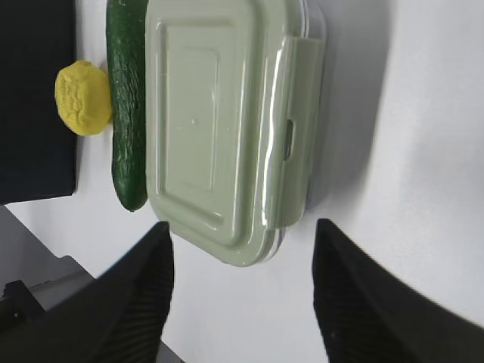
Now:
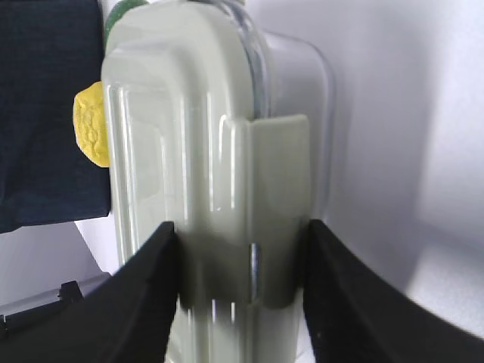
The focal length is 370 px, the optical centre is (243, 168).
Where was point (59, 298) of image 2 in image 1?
[4, 297]
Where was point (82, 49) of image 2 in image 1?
[57, 34]
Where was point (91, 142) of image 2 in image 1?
[76, 111]
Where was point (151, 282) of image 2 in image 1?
on the gripper
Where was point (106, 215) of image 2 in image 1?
[70, 193]
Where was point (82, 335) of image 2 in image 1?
on the gripper
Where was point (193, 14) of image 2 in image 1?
out of view
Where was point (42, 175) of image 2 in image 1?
[15, 149]
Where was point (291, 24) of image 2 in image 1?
out of view
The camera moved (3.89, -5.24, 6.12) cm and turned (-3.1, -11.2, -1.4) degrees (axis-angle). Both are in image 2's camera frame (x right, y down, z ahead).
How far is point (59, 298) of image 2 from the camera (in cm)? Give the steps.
Match in image 1: (4, 297)
Lens distortion: small
With the camera's turn undone = (4, 297) rotated by (3.1, 11.2, 1.4) degrees = (96, 259)
Shift in y = 259 - 298 = -39 px
Pixels from centre = 259 - 168 = 91 px
Depth = (focal length * move down - pixels from centre * move ahead) / shift = (370 * (-5.24) - 91 * 6.12) / (-39) = (-1938.8 - 556.92) / (-39) = -2495.72 / (-39) = 64.0 cm
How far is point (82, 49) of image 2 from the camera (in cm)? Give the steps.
Match in image 1: (57, 34)
Lens distortion: small
With the camera's turn undone = (57, 34) rotated by (3.1, 11.2, 1.4) degrees = (141, 18)
Shift in x = 141 - 82 = 59 px
Pixels from centre = 141 - 243 = -102 px
Depth = (focal length * move right - pixels from centre * move ahead) / shift = (370 * 3.89 - (-102) * 6.12) / 59 = (1439.3 - (-624.24)) / 59 = 2063.54 / 59 = 35.0 cm
